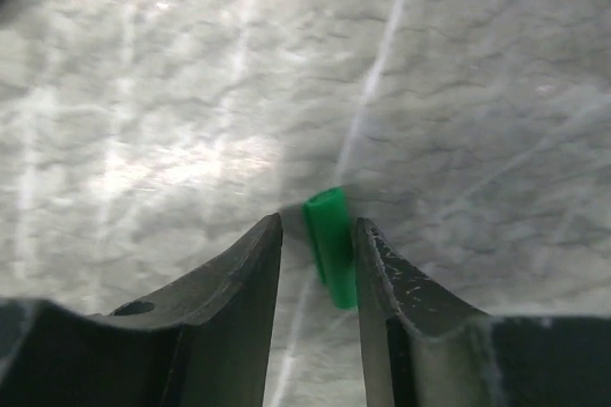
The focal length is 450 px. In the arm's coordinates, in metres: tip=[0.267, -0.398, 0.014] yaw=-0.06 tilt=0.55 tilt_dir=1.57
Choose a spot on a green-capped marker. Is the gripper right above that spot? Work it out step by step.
Green-capped marker: at (326, 211)
Going straight down, the gripper lands at: (318, 227)
Gap right in the picture ≈ 0.003 m
Gap up in the picture ≈ 0.007 m
Picture right, in the arm's axes = (cos(yaw), sin(yaw)) = (cos(-0.06), sin(-0.06)) = (0.998, -0.060)
Picture up, in the arm's axes = (-sin(yaw), cos(yaw)) = (0.060, 0.998)
Move = gap right * picture right + gap up * picture up = 0.003 * (0.998, -0.060) + 0.007 * (0.060, 0.998) = (0.003, 0.007) m
Target = tip + move = (0.267, -0.398) + (0.003, 0.007) = (0.270, -0.391) m
Length of the move = sqrt(0.003^2 + 0.007^2) = 0.008 m
Lined up (within 0.02 m)? 0.008 < 0.02, so yes
